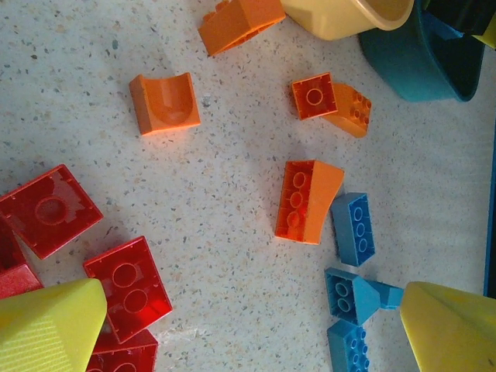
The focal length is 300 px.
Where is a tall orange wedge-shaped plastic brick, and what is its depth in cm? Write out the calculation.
Position in the image: (312, 182)
Endpoints: (301, 241), (317, 160)
Size in pixels = sqrt((317 - 301)^2 + (241 - 160)^2) = 83 px
Physical size: about 6.2 cm
Distance = focal length * physical size / size in pixels = 300 * 6.2 / 83 = 22.4 cm
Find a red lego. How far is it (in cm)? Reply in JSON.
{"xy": [138, 301], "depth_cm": 16.1}
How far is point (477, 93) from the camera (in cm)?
53.5
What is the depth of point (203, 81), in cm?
20.5
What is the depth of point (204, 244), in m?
0.21
